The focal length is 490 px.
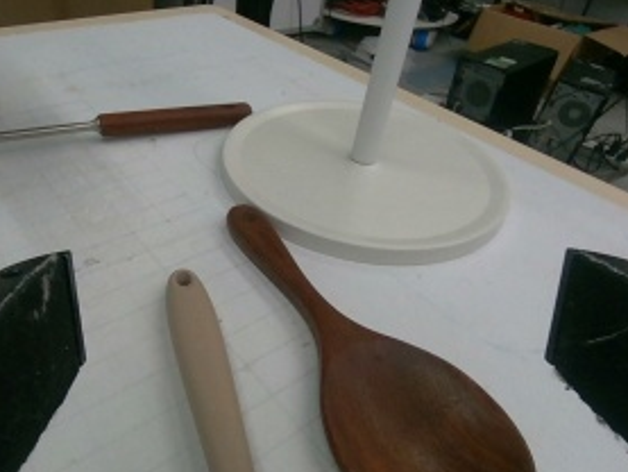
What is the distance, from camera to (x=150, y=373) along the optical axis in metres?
0.213

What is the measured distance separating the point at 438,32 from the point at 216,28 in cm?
266.9

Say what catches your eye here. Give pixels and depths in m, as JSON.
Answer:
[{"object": "pale handle", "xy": [211, 395], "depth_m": 0.192}, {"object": "wooden spoon", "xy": [393, 405], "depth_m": 0.203}]

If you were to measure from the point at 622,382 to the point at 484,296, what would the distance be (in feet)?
0.697

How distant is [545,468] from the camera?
0.207m

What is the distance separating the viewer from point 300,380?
0.729ft

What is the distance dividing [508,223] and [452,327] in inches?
4.67

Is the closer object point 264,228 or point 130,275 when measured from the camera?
point 130,275

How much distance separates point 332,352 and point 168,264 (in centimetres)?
10.8

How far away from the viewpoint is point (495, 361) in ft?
0.815

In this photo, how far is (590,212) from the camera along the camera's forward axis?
1.231 ft

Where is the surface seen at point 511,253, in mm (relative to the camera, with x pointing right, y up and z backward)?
(122, -11, -323)

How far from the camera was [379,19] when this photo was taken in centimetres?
266.9

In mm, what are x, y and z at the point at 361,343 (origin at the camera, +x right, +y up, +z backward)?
(21, -49, -225)

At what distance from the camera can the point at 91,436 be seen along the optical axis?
0.185 meters

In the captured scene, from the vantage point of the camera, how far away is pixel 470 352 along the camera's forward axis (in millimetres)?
251

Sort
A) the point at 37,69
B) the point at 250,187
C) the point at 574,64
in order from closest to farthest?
the point at 250,187
the point at 37,69
the point at 574,64

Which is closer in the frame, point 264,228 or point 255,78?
point 264,228
